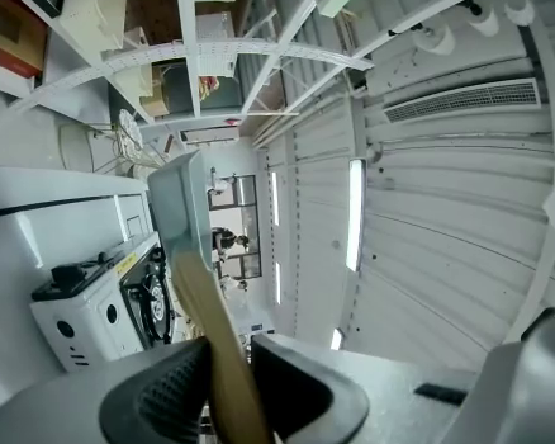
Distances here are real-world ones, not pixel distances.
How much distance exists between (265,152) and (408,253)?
411.0 cm

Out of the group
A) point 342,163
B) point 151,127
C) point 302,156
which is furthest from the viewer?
point 302,156

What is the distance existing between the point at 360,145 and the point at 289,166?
2128 mm

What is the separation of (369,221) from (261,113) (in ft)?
5.925

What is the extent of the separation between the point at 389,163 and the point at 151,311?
2.457 m

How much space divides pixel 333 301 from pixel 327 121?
9.904ft

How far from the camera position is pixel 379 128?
2.101 meters

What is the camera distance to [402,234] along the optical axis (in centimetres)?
199.7

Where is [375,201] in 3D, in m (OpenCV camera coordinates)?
(1.206, -0.269, 2.337)

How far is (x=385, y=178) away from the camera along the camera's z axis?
2.138 m

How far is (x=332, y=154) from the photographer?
119.60 inches

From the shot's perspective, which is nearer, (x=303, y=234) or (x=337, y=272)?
(x=337, y=272)

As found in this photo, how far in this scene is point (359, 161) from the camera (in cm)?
195.1

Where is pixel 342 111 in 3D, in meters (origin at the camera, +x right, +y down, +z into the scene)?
(0.964, -1.561, 2.597)

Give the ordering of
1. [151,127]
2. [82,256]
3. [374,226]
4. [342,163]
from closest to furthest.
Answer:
[82,256], [151,127], [374,226], [342,163]

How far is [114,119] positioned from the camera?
1.241m

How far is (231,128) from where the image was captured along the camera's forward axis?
410.3 centimetres

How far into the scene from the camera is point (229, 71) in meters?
0.996

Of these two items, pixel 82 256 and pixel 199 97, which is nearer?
pixel 82 256

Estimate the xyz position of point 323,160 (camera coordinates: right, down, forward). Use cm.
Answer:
(80.3, -104.6, 330.2)

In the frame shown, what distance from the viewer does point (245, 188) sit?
5.056 metres

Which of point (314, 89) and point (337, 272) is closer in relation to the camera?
point (314, 89)

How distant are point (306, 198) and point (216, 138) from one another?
2329 millimetres
